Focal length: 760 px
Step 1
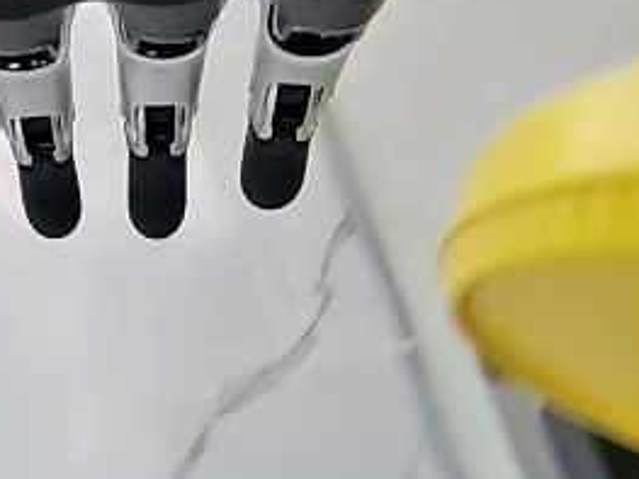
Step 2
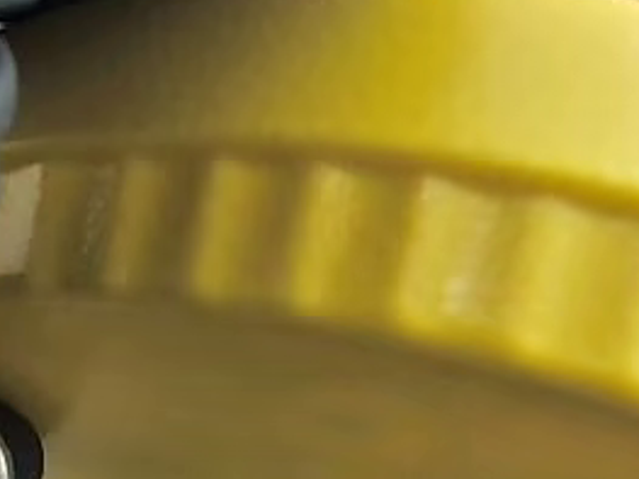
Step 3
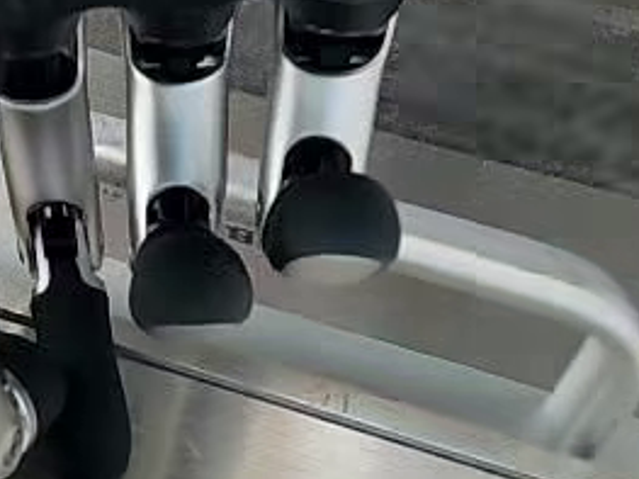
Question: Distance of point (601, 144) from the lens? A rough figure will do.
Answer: 0.66 meters.

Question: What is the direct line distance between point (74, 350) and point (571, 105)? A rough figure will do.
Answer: 0.58 meters.

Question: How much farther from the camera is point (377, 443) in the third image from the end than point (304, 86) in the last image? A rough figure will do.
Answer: 0.33 meters.

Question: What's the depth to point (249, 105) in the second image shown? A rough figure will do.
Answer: 0.07 meters.

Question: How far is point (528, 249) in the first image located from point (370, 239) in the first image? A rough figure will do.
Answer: 0.32 meters.

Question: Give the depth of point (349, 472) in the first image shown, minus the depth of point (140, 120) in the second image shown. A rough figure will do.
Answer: 0.39 meters.

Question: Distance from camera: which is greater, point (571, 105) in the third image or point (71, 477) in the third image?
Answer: Point (571, 105) in the third image.

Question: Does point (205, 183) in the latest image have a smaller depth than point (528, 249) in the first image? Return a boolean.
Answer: True

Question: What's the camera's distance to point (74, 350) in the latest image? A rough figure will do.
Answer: 0.12 meters.

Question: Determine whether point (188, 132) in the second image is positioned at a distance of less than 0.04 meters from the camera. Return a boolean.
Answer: False

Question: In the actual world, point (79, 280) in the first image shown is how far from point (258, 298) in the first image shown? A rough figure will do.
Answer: 0.11 meters.

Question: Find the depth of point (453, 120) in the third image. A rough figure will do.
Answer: 0.65 meters.

